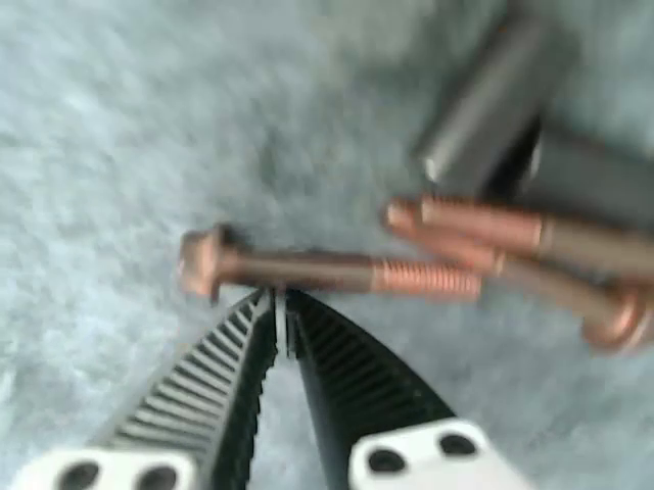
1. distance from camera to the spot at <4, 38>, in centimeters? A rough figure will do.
The camera is 9 cm from the spot at <4, 38>.
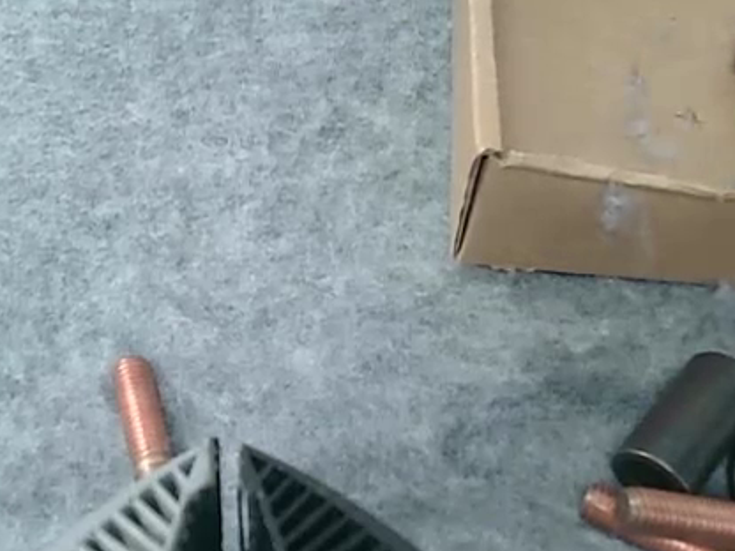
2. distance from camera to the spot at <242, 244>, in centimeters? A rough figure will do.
The camera is 20 cm from the spot at <242, 244>.
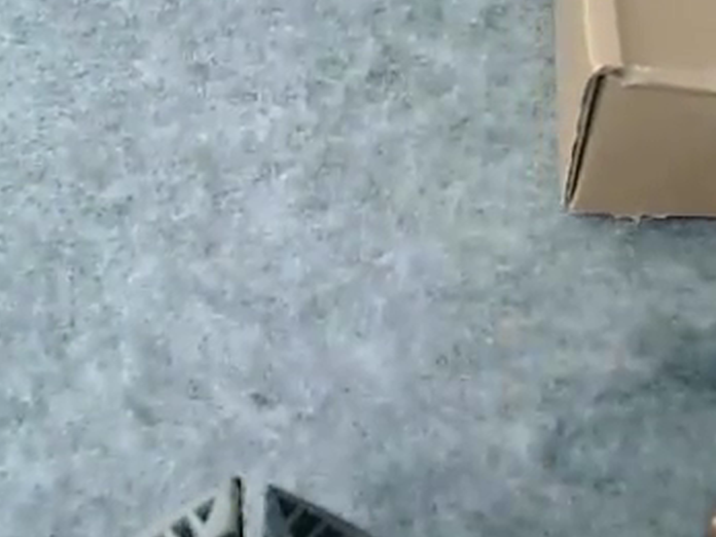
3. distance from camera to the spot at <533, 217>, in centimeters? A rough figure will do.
The camera is 19 cm from the spot at <533, 217>.
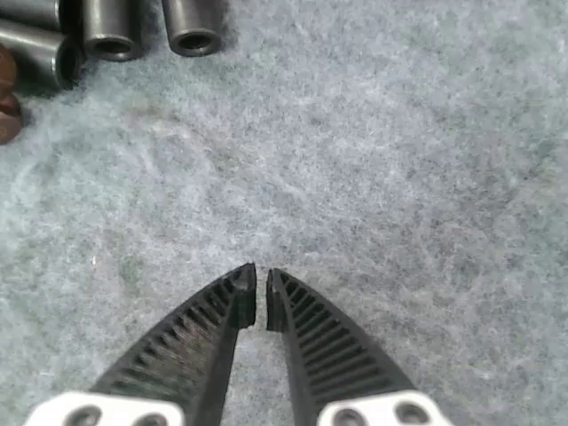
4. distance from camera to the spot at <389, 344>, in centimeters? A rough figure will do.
The camera is 13 cm from the spot at <389, 344>.
